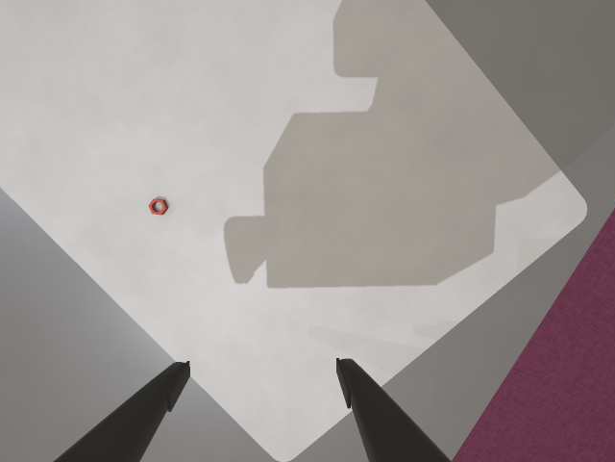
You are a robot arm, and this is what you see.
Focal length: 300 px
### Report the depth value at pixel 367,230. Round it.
approx. 20 cm

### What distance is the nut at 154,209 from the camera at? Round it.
approx. 18 cm

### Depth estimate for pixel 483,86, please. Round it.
approx. 19 cm

